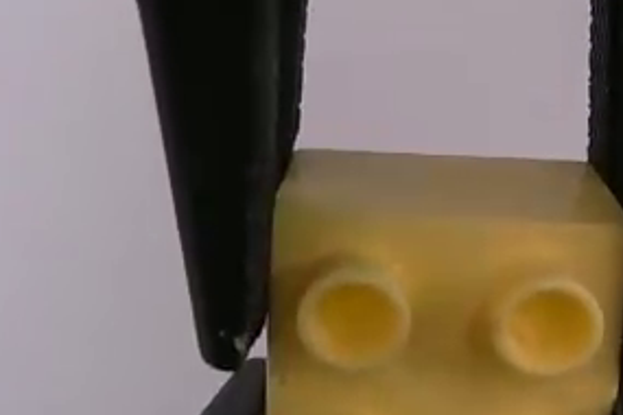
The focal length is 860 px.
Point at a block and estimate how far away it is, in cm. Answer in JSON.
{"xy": [442, 315], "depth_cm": 7.5}
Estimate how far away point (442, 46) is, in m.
0.385
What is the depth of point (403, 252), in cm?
7.5
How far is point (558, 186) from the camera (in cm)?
8.3
